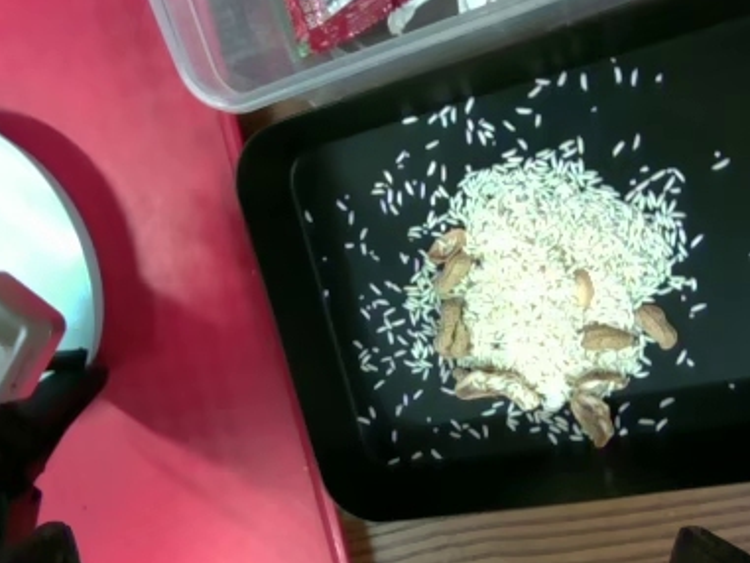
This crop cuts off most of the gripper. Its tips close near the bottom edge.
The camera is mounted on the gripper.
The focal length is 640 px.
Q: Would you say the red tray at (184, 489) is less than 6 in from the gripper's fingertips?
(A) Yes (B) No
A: B
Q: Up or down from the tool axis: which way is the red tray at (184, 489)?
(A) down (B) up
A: A
